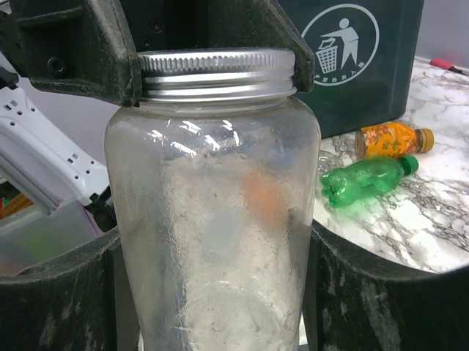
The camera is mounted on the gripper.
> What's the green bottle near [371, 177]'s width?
~6.0 centimeters
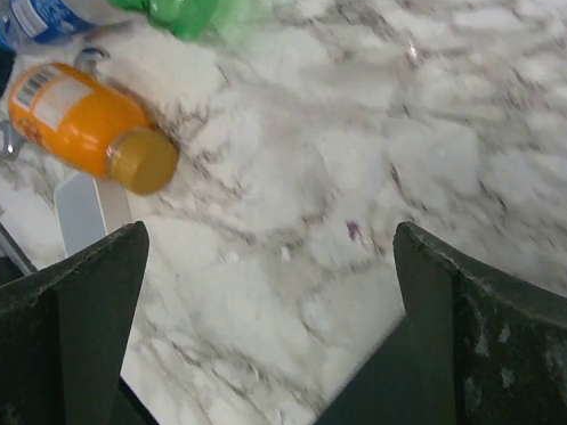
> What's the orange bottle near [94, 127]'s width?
~5.6 centimeters
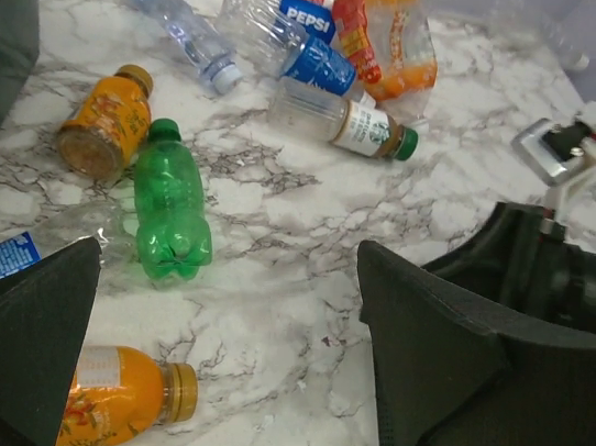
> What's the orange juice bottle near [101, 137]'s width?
~5.7 centimeters
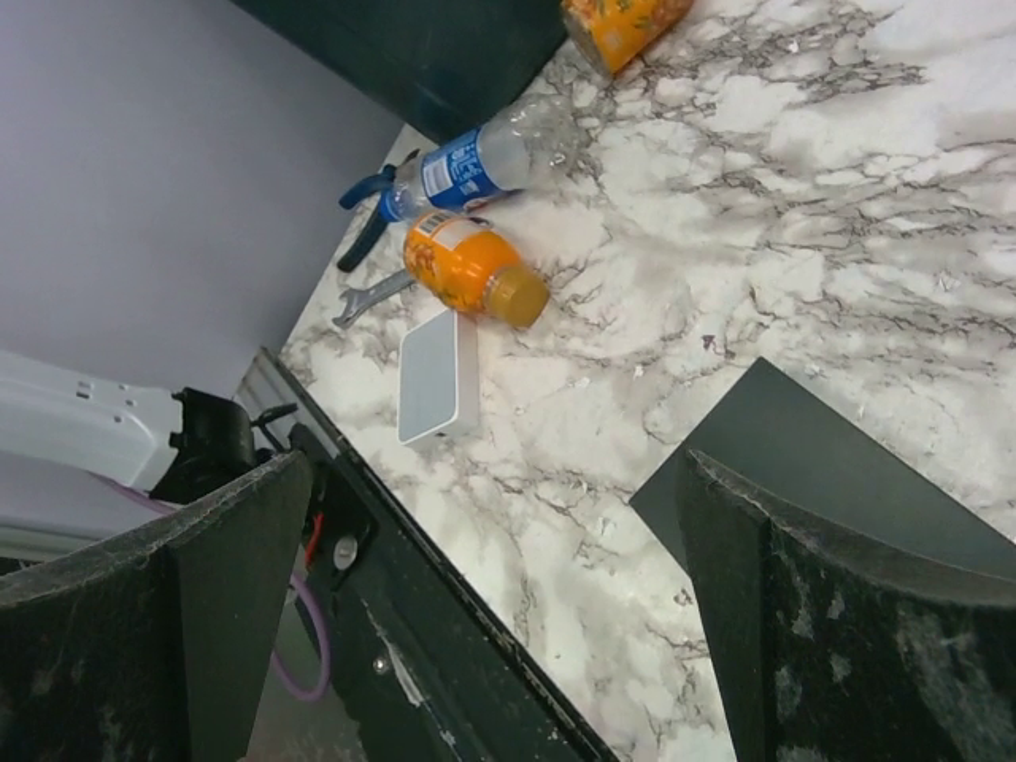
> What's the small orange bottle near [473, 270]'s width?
~6.4 centimeters
